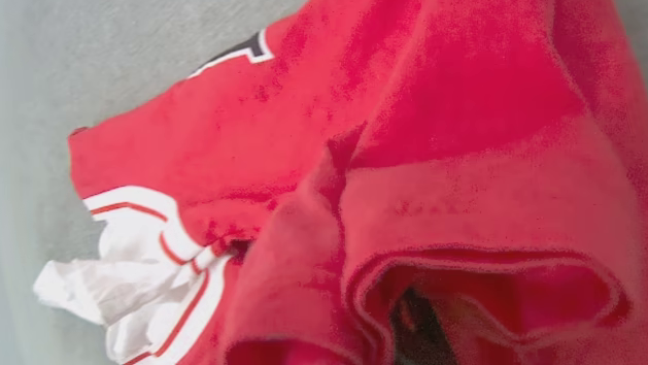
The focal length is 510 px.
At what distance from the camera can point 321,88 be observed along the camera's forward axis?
192 mm

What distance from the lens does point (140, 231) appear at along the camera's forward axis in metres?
0.300

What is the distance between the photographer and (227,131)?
237 millimetres

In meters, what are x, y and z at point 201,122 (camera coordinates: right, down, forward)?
(-0.058, -0.029, 0.251)

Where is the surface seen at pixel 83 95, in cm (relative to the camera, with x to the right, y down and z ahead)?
(-17.5, -6.3, 38.9)

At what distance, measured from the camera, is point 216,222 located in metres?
0.244

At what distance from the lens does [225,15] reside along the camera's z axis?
24.7cm

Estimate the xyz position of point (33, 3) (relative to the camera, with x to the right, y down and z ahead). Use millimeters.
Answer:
(-256, -157, 475)

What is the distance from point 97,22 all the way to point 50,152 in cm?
14.8

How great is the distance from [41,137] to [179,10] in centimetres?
27.0

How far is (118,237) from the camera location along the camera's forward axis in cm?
31.8

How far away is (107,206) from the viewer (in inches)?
12.91

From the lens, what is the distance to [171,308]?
284 mm

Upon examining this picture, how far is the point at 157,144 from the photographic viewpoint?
0.284 meters

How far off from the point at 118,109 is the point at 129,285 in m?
0.114
